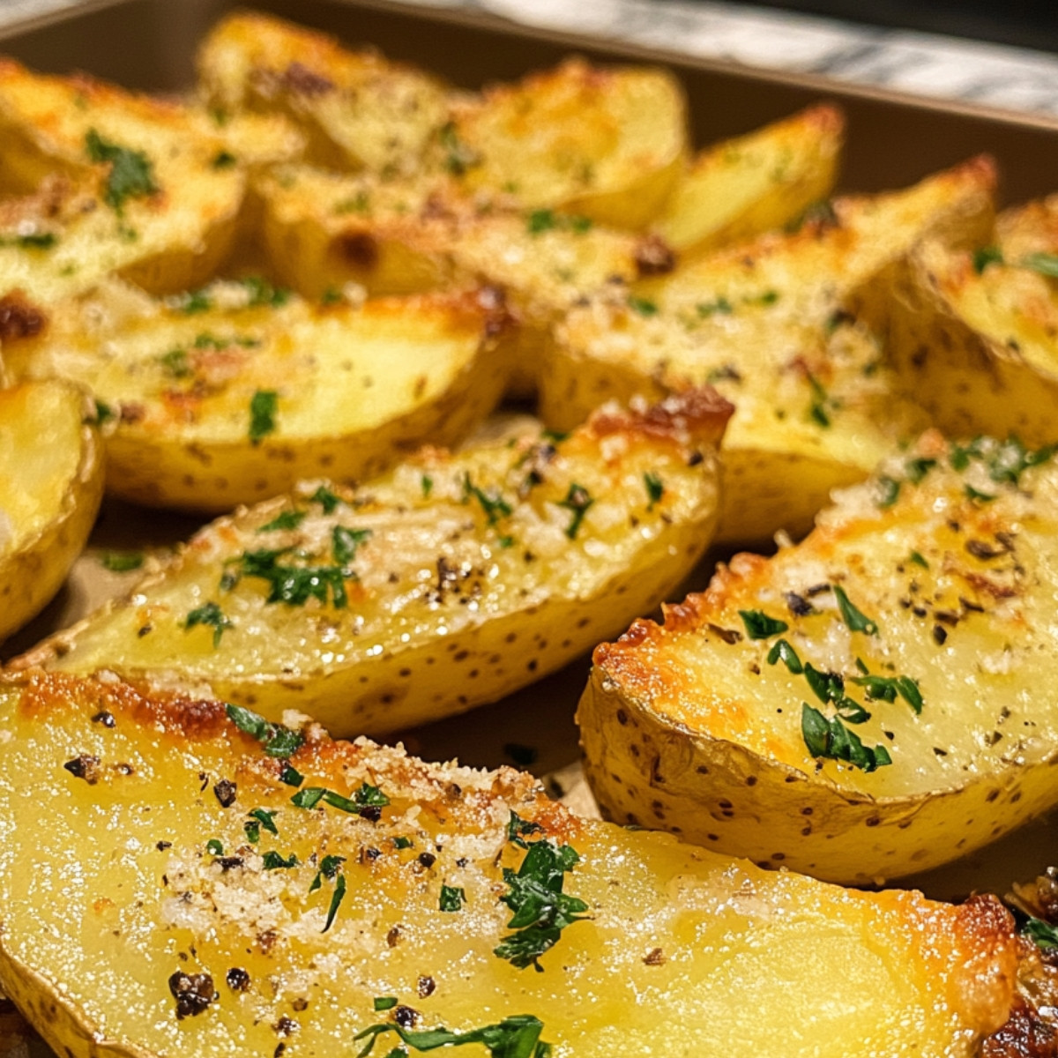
which bigger the parsley flake located at column 122, row 170 or the potato wedge located at column 425, row 575: the potato wedge
the parsley flake located at column 122, row 170 range from camera: 26 cm
the potato wedge located at column 425, row 575 depth: 19 cm
